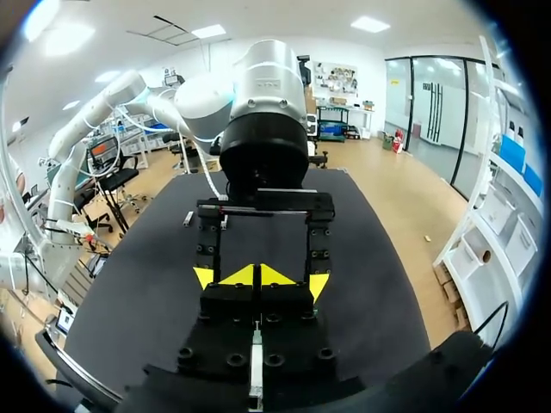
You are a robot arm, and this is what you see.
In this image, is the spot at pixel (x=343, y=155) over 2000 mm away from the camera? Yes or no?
Yes

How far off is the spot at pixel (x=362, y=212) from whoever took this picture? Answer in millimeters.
419 mm

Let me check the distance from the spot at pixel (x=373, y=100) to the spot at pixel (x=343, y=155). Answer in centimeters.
205 cm

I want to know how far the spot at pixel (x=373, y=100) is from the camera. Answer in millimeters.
3196 mm

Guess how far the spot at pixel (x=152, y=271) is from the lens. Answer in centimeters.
31 cm

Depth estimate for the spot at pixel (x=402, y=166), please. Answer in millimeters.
2359 mm

